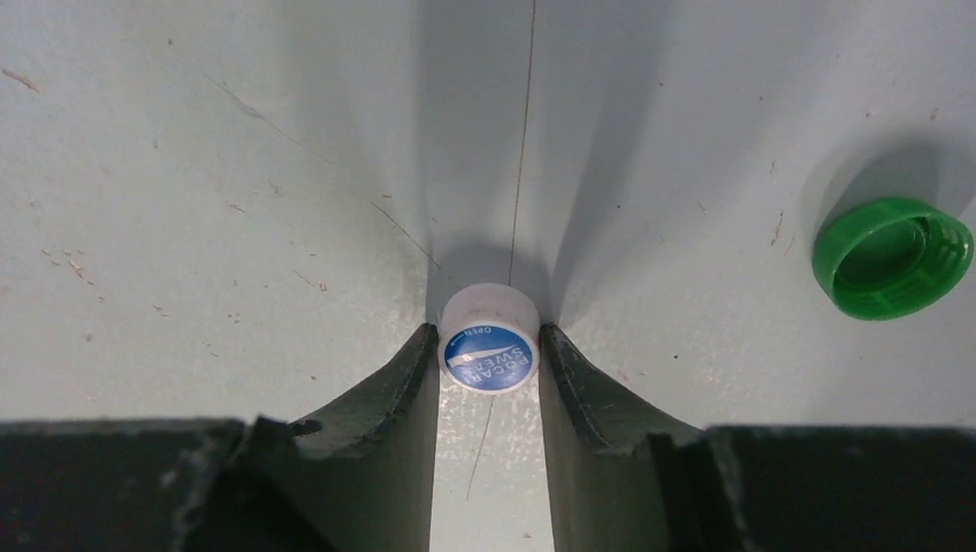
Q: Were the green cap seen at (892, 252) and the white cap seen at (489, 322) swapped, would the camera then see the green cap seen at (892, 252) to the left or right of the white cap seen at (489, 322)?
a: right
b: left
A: b
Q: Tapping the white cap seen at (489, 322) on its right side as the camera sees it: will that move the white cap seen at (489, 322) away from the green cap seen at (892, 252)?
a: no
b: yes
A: b
